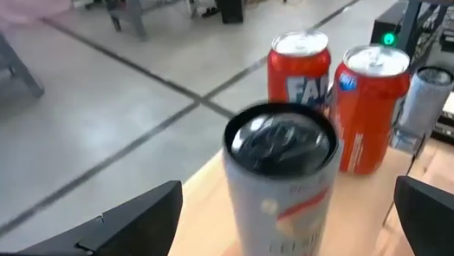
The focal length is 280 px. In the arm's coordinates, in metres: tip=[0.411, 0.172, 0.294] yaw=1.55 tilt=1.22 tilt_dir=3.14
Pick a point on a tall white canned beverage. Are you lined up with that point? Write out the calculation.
Tall white canned beverage: at (281, 194)
Going straight down, the gripper lands: below the picture
Gap right in the picture ~ 0.000 m
Gap up in the picture ~ 0.007 m
Picture right, in the arm's axes = (cos(yaw), sin(yaw)) = (cos(1.55), sin(1.55)) = (0.021, 1.000)
Picture up, in the arm's axes = (-sin(yaw), cos(yaw)) = (-1.000, 0.021)
Move = gap right * picture right + gap up * picture up = 0.000 * (0.021, 1.000) + 0.007 * (-1.000, 0.021) = (-0.007, 0.000) m
New position = tip + move = (0.411, 0.172) + (-0.007, 0.000) = (0.404, 0.172) m
Length of the move = sqrt((-0.007)**2 + 0.000**2) = 0.007 m
Lined up (within 0.02 m)? 0.007 < 0.02, so yes
